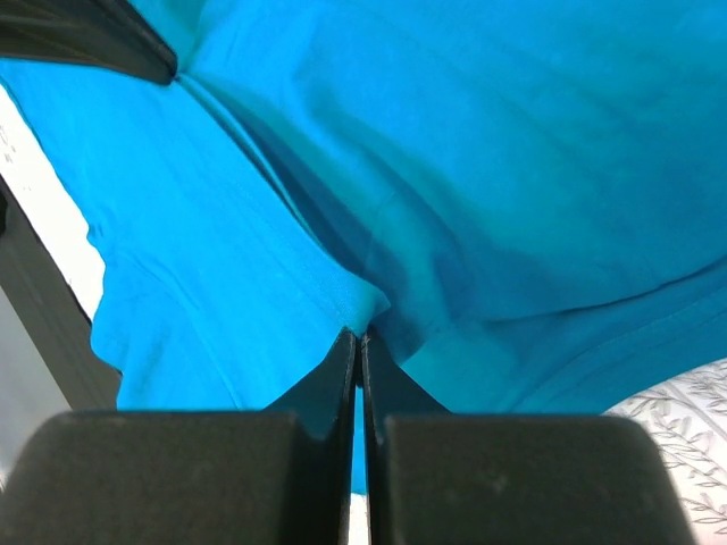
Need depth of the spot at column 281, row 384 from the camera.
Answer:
around 25.4 centimetres
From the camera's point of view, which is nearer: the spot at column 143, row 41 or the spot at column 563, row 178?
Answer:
the spot at column 563, row 178
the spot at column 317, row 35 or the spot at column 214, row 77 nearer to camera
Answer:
the spot at column 317, row 35
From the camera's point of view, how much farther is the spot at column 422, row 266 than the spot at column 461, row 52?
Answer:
around 2.5 centimetres
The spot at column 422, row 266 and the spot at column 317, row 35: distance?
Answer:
around 10.3 centimetres
